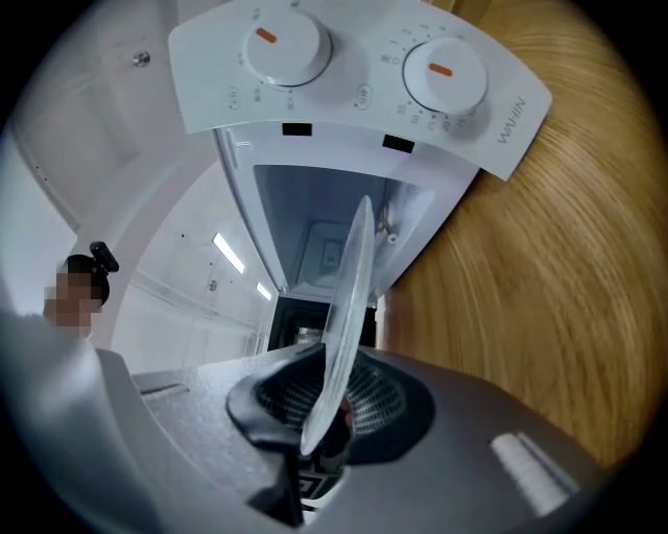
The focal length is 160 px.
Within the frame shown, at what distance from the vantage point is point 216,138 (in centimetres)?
9.3

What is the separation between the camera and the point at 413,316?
21.4 cm

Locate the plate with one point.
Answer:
[343, 323]

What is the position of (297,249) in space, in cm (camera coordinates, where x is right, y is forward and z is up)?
(-8.7, 37.2, 3.7)

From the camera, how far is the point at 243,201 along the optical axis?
150 millimetres

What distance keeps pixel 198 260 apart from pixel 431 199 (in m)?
3.436

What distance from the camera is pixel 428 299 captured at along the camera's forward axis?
0.187 meters

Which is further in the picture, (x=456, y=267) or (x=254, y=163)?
(x=456, y=267)

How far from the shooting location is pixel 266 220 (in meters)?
0.172

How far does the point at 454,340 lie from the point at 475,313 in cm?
3.8

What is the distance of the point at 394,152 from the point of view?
9.9cm

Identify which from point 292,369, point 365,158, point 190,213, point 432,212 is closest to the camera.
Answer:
point 292,369

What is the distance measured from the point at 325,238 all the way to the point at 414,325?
0.316m

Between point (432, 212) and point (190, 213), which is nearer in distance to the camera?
point (432, 212)

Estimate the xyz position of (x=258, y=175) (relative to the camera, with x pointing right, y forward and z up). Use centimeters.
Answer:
(-7.2, 13.0, 8.6)

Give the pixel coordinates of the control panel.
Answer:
(355, 74)

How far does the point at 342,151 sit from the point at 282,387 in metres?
0.154

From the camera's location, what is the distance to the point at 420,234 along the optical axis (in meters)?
0.161

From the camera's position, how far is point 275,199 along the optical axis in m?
0.178
